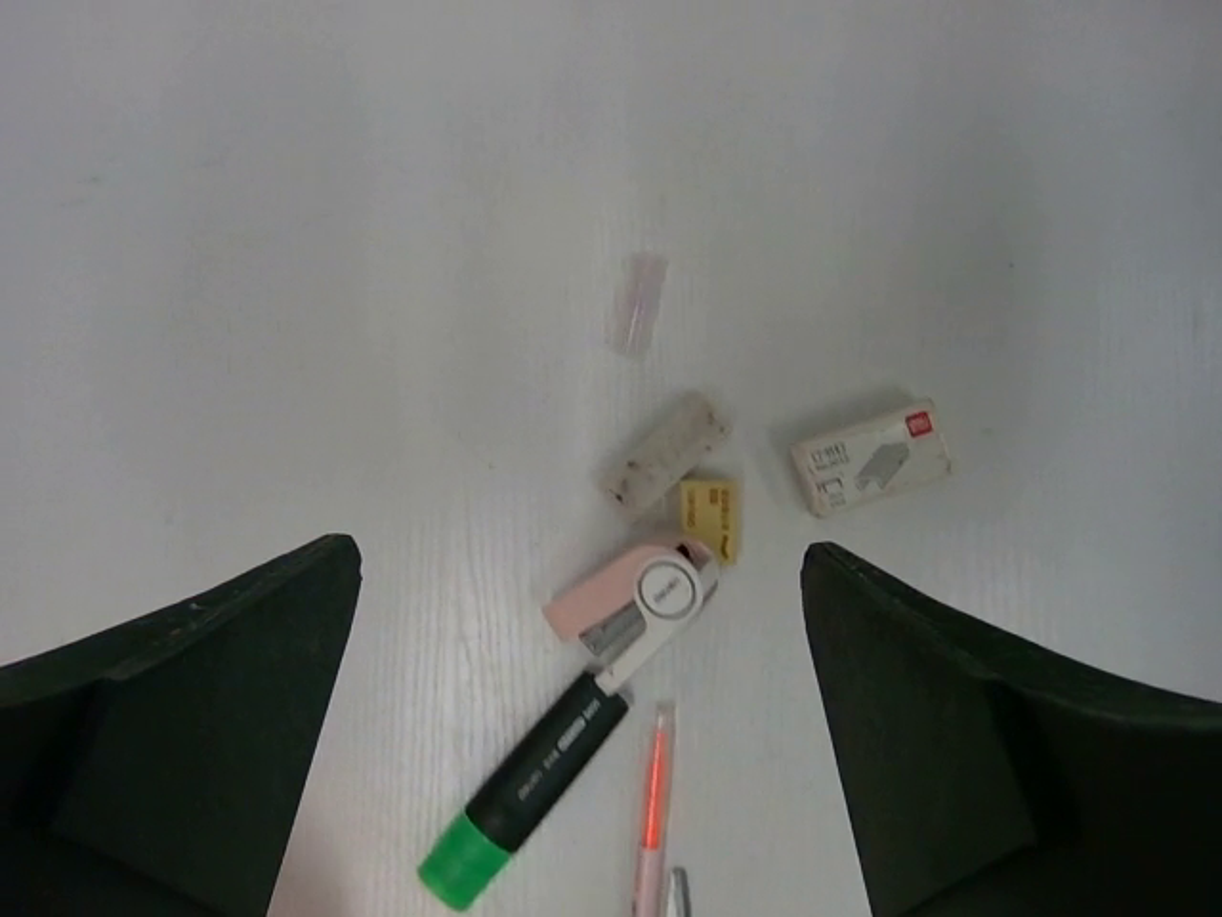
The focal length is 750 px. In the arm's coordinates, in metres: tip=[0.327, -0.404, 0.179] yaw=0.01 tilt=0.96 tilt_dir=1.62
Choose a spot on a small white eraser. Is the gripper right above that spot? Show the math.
Small white eraser: at (892, 453)
Going straight down, the gripper lands at: (615, 540)
Gap right in the image ≈ 0.104 m
Gap up in the image ≈ 0.032 m
Image right, in the arm's axes = (cos(yaw), sin(yaw)) = (cos(0.01), sin(0.01)) = (1.000, 0.010)
Image up, in the arm's axes = (-sin(yaw), cos(yaw)) = (-0.010, 1.000)
Move = gap right × image right + gap up × image up = 0.104 × (1.000, 0.010) + 0.032 × (-0.010, 1.000) = (0.104, 0.033) m
New position = tip + move = (0.327, -0.404) + (0.104, 0.033) = (0.431, -0.371) m
Length of the move = √(0.104² + 0.033²) = 0.109 m
Lined up (within 0.02 m)? 0.109 ≥ 0.02, so no
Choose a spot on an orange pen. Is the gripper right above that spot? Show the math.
Orange pen: at (652, 860)
Going straight down, the gripper lands at: (615, 540)
Gap right in the image ≈ 0.014 m
Gap up in the image ≈ -0.126 m
Image right, in the arm's axes = (cos(yaw), sin(yaw)) = (cos(0.01), sin(0.01)) = (1.000, 0.010)
Image up, in the arm's axes = (-sin(yaw), cos(yaw)) = (-0.010, 1.000)
Move = gap right × image right + gap up × image up = 0.014 × (1.000, 0.010) + (-0.126) × (-0.010, 1.000) = (0.015, -0.126) m
New position = tip + move = (0.327, -0.404) + (0.015, -0.126) = (0.342, -0.530) m
Length of the move = √(0.015² + (-0.126)²) = 0.127 m
Lined up (within 0.02 m)? 0.127 ≥ 0.02, so no
